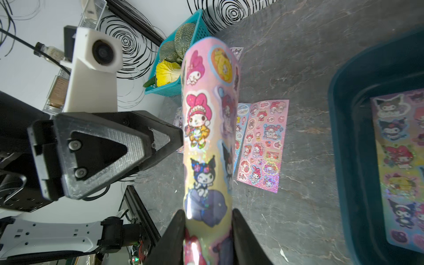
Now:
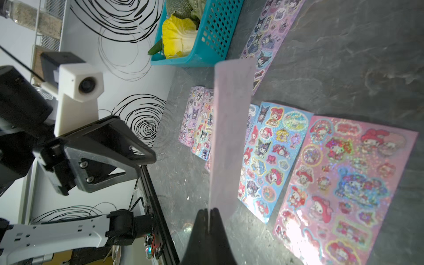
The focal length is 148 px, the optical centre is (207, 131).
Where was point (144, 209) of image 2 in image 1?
[131, 222]
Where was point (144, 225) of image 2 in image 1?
[131, 232]
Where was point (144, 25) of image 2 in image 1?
[140, 67]
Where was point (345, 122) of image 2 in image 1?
[263, 102]
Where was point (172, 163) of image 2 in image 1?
[160, 170]
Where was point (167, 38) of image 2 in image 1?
[160, 74]
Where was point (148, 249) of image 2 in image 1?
[135, 259]
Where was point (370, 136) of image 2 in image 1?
[273, 105]
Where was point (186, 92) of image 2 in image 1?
[173, 113]
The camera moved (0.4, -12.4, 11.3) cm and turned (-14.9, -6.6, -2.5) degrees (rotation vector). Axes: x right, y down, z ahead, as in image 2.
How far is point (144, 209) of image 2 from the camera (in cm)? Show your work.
Same point in image 1: (131, 222)
Lens distortion: small, but non-square pixels can throw off triangulation
Depth ≈ 59.2 cm
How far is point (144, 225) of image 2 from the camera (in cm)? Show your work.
Same point in image 1: (131, 232)
Lens distortion: small, but non-square pixels can throw off triangulation
Depth ≈ 49.8 cm
